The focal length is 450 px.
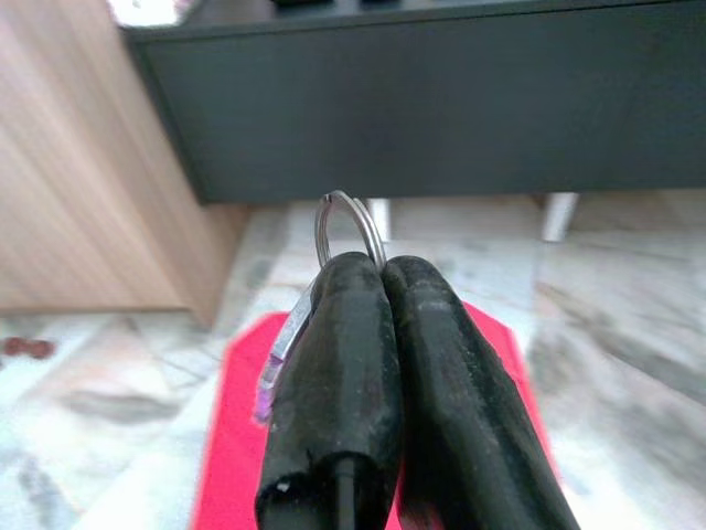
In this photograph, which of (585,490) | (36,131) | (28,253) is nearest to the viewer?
(36,131)

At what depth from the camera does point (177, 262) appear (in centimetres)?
82.5

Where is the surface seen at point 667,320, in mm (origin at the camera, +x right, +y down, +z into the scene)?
(632, 125, 869)

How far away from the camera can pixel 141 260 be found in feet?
2.606

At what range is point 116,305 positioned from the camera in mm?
911

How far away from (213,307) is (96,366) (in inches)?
10.56

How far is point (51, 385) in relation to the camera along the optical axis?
0.912 metres

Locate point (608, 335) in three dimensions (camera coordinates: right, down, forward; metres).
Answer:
(0.508, 0.152, 0.861)

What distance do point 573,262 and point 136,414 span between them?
969 millimetres

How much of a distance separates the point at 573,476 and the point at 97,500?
2.608ft

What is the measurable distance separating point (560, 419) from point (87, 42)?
37.11 inches

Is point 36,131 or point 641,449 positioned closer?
point 36,131

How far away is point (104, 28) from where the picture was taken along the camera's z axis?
63.6 centimetres

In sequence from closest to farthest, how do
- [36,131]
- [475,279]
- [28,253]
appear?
[36,131] → [28,253] → [475,279]

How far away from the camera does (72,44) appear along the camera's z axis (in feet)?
1.899

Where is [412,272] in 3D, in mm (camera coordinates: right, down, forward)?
(12, 3, 83)

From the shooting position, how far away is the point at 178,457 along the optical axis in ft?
2.586

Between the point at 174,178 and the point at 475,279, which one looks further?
the point at 475,279

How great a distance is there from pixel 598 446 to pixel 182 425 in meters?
0.735

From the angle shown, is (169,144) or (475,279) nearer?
(169,144)

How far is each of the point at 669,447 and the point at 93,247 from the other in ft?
3.387

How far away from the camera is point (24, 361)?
3.143 ft

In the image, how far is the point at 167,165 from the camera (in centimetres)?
79.7
